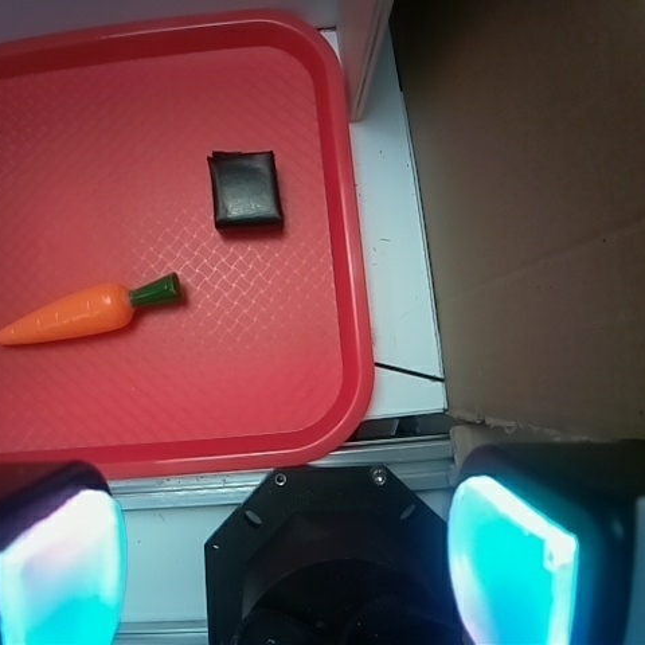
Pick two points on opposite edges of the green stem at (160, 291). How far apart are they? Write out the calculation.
Physical size: about 3.3 cm
Endpoints: (131, 301), (181, 285)
Apparent size = sqrt((181 - 131)^2 + (301 - 285)^2) = 52 px
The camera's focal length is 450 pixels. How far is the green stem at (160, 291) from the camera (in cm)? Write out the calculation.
Distance from the camera = focal length * physical size / apparent size = 450 * 3.3 / 52 = 28.6 cm
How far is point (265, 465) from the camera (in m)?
0.268
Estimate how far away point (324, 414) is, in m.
0.281
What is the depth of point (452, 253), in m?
0.247
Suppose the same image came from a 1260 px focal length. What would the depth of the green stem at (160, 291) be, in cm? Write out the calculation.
Distance from the camera = focal length * physical size / apparent size = 1260 * 3.3 / 52 = 80.0 cm
